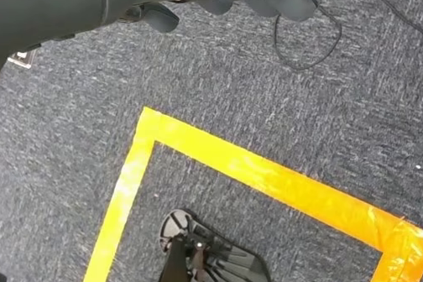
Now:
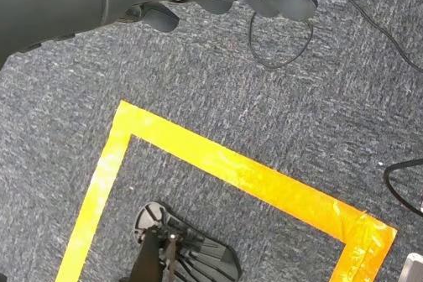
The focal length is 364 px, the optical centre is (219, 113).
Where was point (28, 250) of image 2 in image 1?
[53, 259]
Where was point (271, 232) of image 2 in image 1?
[302, 240]
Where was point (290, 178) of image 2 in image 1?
[321, 183]
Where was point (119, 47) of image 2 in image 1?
[141, 53]
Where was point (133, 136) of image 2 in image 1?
[156, 142]
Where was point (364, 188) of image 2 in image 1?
[401, 193]
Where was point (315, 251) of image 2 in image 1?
[349, 260]
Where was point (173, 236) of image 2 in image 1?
[200, 244]
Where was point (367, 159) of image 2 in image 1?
[403, 162]
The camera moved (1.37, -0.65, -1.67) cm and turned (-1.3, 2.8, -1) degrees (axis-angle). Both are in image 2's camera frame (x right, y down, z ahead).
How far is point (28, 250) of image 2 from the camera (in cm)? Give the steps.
Same point in image 1: (53, 259)
Lens distortion: small
With the camera's turn undone = (53, 259) rotated by (1.3, -2.8, 1) degrees = (30, 250)
Parallax in x = 30 - 28 = 2 px, too small to triangulate
Depth ≈ 84.9 cm
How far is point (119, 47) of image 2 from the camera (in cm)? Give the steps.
Same point in image 1: (141, 53)
Lens distortion: small
With the camera's turn undone = (141, 53) rotated by (1.3, -2.8, 1) degrees = (123, 42)
Parallax in y = 42 - 47 = -5 px, too small to triangulate
Depth ≈ 78.5 cm
